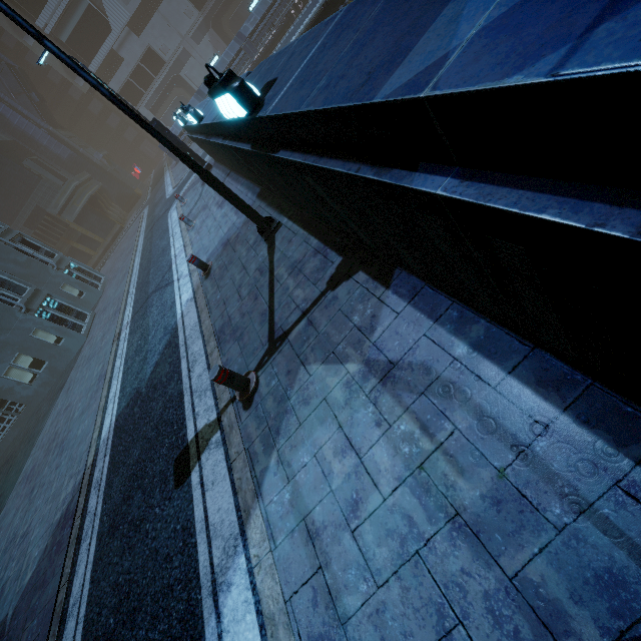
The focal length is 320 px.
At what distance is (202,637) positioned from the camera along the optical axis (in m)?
3.21

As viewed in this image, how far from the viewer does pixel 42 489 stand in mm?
9445

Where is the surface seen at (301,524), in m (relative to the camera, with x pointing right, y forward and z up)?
(-0.18, 3.05, -1.94)

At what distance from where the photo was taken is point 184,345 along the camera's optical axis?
7289mm

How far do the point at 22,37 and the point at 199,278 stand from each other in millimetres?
60119

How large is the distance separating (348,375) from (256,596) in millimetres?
2271

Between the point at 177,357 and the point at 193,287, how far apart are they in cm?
244

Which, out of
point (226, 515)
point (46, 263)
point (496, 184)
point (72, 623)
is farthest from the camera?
point (46, 263)

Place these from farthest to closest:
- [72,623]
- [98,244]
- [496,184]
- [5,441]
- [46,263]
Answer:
[98,244] > [46,263] > [5,441] > [72,623] > [496,184]

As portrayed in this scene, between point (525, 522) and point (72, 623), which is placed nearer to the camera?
point (525, 522)

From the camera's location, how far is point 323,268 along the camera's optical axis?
16.0ft

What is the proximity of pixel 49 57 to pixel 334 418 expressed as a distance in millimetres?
65626

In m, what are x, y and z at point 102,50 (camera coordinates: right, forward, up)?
(-29.25, 43.03, 36.24)

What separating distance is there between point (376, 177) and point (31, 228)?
156 feet

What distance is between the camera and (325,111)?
6.50 ft

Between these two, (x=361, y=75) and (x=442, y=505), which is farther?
(x=442, y=505)

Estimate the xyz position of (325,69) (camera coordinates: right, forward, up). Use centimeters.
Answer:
(3, 236, 185)

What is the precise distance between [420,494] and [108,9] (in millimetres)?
63636

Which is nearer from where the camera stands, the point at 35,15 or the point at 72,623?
the point at 72,623

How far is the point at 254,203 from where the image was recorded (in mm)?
8664

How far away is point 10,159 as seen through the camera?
107 ft

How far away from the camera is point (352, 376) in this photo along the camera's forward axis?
3496 mm

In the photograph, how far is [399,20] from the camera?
70.2 inches
